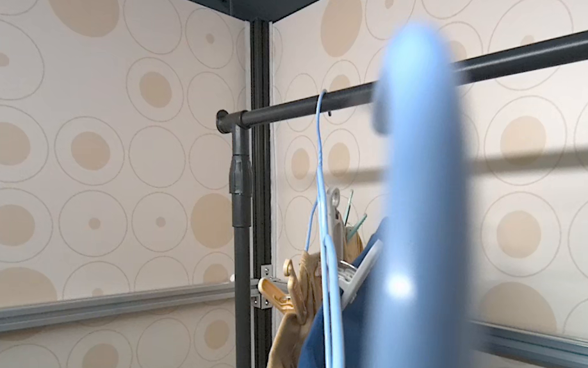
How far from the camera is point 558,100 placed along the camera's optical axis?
20.06 inches

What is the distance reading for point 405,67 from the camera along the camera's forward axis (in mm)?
60

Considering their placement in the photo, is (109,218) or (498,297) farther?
(109,218)

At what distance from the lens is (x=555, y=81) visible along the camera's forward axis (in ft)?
1.682

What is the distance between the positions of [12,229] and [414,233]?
0.772 meters

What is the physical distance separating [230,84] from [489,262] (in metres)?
0.614

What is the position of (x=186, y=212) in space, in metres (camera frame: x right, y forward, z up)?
(-0.205, 0.861, -0.058)

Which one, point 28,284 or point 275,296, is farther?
point 28,284

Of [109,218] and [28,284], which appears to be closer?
[28,284]

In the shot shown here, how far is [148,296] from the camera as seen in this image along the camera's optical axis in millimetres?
773

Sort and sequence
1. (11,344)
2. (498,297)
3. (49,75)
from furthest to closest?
(49,75) → (11,344) → (498,297)

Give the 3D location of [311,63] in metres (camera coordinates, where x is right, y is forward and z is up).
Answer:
(0.039, 0.859, 0.204)

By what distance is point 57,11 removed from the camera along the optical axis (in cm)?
74.5

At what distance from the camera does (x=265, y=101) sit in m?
0.954

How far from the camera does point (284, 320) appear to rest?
1.140ft

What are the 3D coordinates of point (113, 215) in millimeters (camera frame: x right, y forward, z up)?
(-306, 776, -57)

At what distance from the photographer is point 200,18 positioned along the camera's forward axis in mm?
900

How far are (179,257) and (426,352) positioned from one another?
0.844 metres

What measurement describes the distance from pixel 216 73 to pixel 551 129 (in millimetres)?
631

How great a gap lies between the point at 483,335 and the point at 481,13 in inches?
15.93

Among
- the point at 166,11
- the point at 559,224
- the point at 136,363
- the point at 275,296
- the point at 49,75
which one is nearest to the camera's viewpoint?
the point at 275,296

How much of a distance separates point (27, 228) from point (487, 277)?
0.688 m

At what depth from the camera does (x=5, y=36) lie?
70.1 cm
